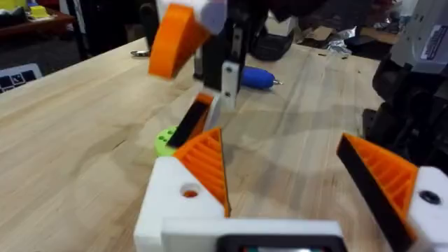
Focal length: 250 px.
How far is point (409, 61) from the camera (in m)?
0.35
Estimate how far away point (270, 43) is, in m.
0.77
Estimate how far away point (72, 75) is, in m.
0.61
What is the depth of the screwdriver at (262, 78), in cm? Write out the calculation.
True size ~ 4.2 cm
Opposite edges: (260, 88), (264, 70)
Apparent size = sqrt((264 - 260)**2 + (88 - 70)**2) = 18 px
Distance = focal length * true size / apparent size = 250 * 4.2 / 18 = 58.3 cm
